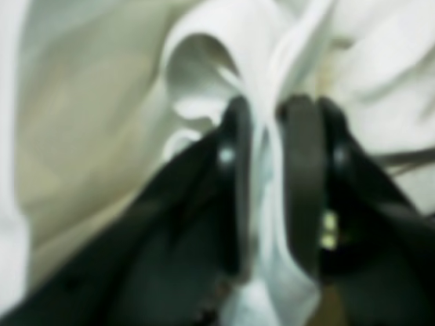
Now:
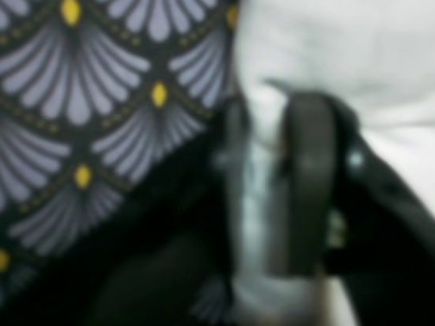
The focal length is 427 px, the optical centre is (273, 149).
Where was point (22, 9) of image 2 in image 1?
out of view
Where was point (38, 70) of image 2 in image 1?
out of view
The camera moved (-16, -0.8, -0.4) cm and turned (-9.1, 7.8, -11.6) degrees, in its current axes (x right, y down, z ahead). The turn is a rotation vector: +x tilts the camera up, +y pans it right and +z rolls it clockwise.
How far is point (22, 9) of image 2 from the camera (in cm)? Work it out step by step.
Match in image 1: out of view, so can't triangulate
Depth ~ 8.8 cm
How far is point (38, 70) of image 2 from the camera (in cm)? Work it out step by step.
Match in image 1: out of view, so can't triangulate
Depth ~ 9.3 cm
